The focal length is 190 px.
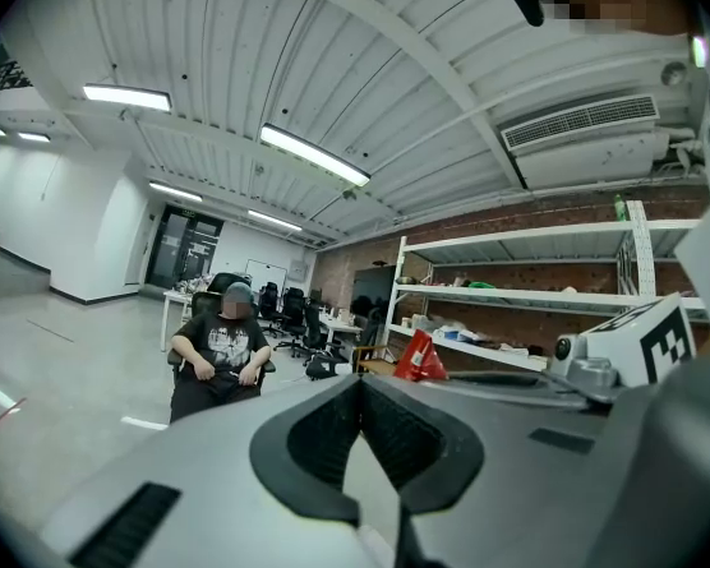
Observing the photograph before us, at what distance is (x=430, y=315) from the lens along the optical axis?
1.918 metres

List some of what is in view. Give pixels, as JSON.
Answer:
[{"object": "red packet", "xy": [422, 356]}]

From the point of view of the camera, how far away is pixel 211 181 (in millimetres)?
3056

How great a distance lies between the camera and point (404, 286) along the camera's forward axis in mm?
1859

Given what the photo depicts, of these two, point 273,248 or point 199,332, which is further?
point 273,248

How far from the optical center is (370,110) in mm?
1384

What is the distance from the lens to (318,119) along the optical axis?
1.574 metres

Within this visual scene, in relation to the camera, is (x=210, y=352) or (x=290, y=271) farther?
(x=290, y=271)

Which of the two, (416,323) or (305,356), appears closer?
(416,323)

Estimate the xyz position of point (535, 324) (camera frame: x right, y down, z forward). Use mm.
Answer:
(1543, 354, 1258)

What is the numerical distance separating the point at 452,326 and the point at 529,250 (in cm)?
94.1

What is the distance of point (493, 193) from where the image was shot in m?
1.681

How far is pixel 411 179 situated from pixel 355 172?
0.890 meters

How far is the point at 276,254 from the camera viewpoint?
191.41 inches

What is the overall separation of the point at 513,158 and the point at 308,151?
1954 mm

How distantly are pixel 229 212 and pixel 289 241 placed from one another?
171.5cm

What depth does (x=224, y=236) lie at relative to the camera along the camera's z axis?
13.625 ft

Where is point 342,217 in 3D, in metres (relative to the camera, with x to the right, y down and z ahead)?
(-0.263, -1.425, 3.976)
